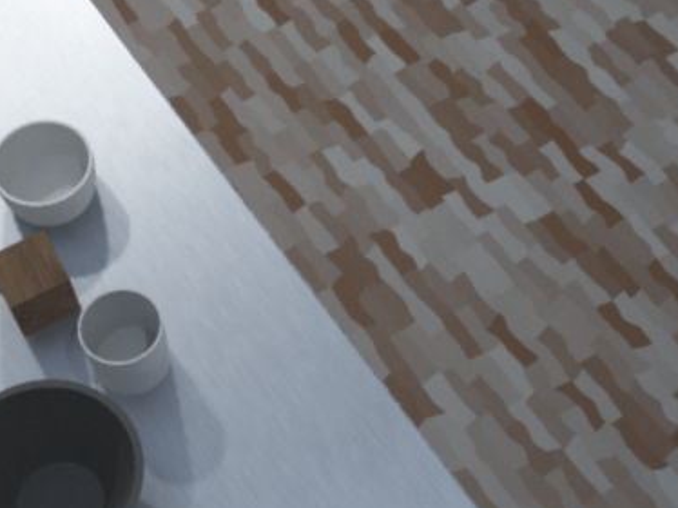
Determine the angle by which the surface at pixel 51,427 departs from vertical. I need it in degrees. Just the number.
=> 28
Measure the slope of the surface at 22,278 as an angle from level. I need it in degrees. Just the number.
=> 0
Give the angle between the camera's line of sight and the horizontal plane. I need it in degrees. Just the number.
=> 61
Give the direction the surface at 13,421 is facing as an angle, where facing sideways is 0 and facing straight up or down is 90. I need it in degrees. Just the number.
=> 25
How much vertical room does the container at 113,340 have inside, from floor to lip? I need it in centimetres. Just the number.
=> 5
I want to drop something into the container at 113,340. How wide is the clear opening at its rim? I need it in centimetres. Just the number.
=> 5
